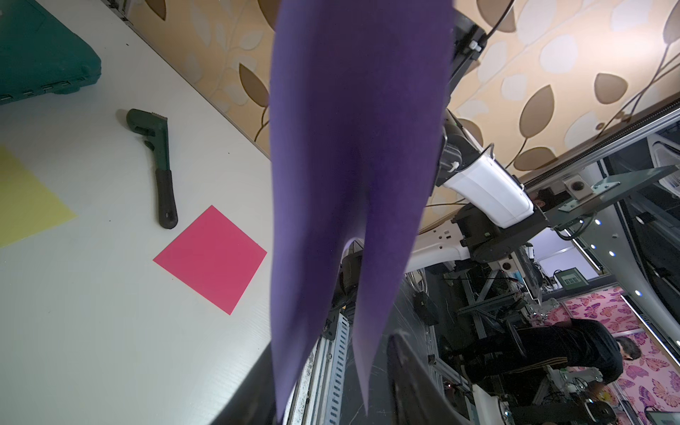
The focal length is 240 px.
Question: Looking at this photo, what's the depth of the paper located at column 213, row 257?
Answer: 43.0 centimeters, roughly.

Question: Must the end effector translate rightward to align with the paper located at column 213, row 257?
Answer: no

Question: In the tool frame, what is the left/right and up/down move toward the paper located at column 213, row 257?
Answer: Move 22.7 centimeters left and 17.5 centimeters down.

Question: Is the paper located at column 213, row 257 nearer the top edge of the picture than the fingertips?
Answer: Yes.

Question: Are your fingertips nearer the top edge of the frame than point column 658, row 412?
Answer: Yes.

